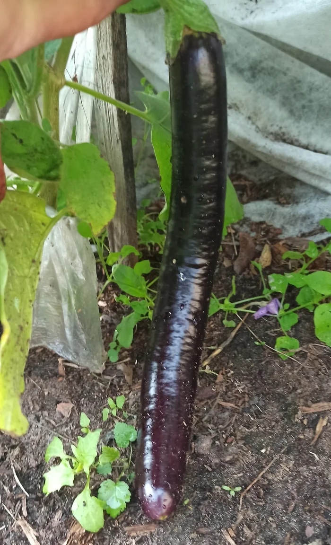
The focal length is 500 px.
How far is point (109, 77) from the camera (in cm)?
44.4
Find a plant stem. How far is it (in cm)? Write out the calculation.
Pixel: (54, 121)
Edges: (50, 68), (50, 205)
Size in the image = 205 - 68 = 137 px
True size ~ 10.5 cm
Depth = focal length * true size / size in the image = 500 * 10.5 / 137 = 38.3 cm
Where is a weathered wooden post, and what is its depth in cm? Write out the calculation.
Pixel: (117, 128)
Edges: (108, 17), (130, 264)
Size in the image = sqrt((130 - 108)**2 + (264 - 17)**2) = 248 px
True size ~ 23.3 cm
Depth = focal length * true size / size in the image = 500 * 23.3 / 248 = 47.0 cm
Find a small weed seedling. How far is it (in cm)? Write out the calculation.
Pixel: (92, 464)
Edges: (83, 527), (110, 398)
Size in the image = sqrt((110 - 83)**2 + (527 - 398)**2) = 132 px
True size ~ 10.9 cm
Depth = focal length * true size / size in the image = 500 * 10.9 / 132 = 41.3 cm
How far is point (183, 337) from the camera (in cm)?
42.0
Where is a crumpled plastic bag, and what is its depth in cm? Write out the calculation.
Pixel: (68, 299)
Edges: (62, 218), (75, 362)
Size in the image = sqrt((75 - 62)**2 + (362 - 218)**2) = 145 px
True size ~ 13.0 cm
Depth = focal length * true size / size in the image = 500 * 13.0 / 145 = 44.8 cm
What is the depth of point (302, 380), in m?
0.48
